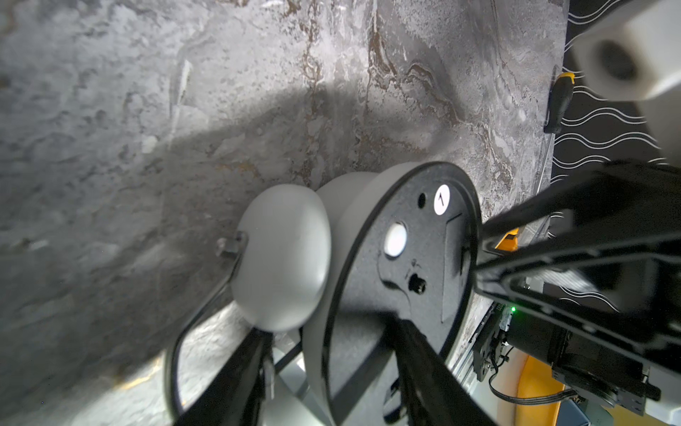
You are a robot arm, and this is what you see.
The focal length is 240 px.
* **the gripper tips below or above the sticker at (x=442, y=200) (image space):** below
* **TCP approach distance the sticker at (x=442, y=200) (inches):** 1.1
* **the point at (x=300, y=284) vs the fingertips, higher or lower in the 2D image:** higher
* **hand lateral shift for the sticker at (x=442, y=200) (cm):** right: 4.5
